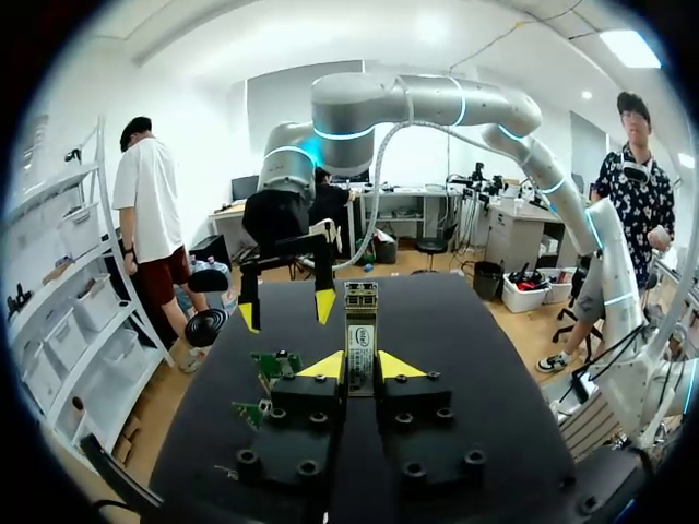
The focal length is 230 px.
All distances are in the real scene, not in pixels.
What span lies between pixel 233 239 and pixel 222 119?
1.791 metres

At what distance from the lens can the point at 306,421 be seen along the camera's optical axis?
64 millimetres

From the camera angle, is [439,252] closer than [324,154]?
No

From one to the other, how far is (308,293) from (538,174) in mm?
702

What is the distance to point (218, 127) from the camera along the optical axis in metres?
2.269

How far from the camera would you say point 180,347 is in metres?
1.365

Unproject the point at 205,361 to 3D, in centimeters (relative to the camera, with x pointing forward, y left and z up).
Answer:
(39.7, 34.4, -21.2)

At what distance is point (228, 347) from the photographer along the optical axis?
1.460ft

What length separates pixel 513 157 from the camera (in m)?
0.408

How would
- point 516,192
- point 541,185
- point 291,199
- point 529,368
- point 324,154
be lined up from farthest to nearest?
point 516,192 > point 529,368 > point 541,185 > point 324,154 > point 291,199

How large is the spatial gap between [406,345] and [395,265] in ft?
6.887

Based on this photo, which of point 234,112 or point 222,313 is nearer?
point 222,313

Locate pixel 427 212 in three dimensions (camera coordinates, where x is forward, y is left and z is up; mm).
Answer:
(2713, -840, 679)

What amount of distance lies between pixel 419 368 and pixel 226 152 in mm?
3463

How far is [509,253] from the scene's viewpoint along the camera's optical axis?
1.652 m

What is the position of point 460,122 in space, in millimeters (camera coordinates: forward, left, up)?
(315, -175, 251)

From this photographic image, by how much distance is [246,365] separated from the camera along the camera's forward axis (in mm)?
403

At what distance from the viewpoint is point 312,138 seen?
33.9 cm

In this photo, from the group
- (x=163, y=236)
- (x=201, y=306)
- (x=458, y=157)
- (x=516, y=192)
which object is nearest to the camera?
(x=163, y=236)

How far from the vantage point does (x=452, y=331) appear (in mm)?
470

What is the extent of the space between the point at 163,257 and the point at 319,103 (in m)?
1.239

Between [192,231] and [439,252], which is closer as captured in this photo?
[439,252]

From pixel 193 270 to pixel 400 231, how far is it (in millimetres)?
2469
